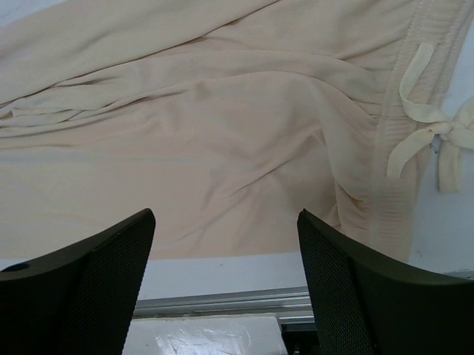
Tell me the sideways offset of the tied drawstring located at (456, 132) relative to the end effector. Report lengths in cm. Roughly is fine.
Probably 18 centimeters to the right.
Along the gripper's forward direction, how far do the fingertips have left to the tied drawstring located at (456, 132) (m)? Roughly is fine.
0.10 meters more.
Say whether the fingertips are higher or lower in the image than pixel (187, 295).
The fingertips are higher in the image.
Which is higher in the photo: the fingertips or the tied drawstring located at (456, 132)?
The tied drawstring located at (456, 132) is higher in the photo.
